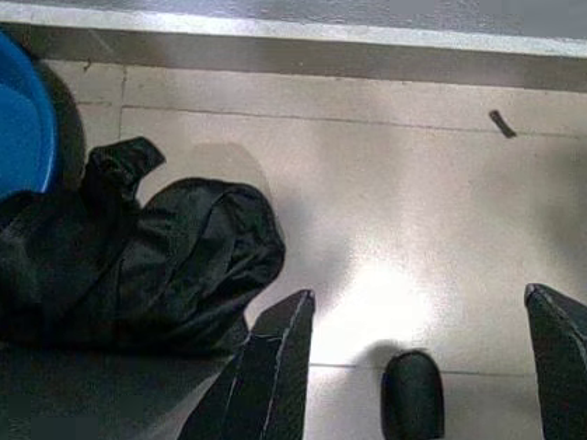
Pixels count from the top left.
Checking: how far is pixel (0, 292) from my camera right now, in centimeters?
54 cm
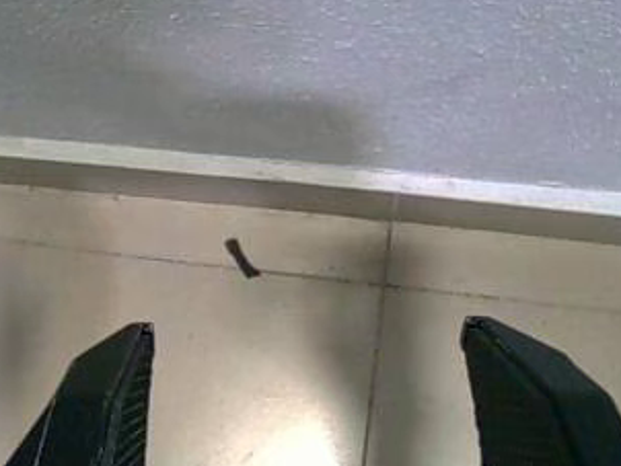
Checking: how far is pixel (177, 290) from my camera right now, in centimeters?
72 cm
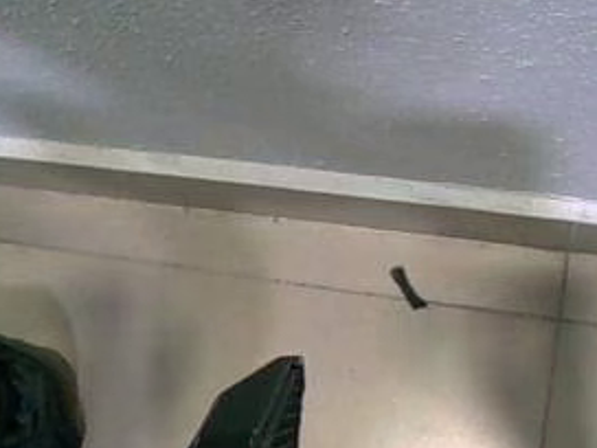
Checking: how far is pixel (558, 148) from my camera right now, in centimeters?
51 cm
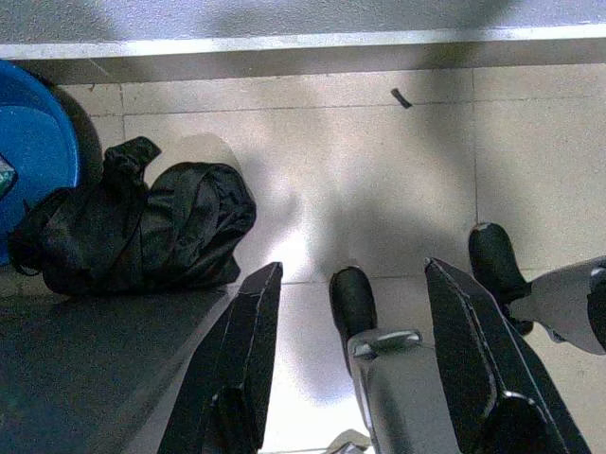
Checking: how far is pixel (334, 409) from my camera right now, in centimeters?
65 cm
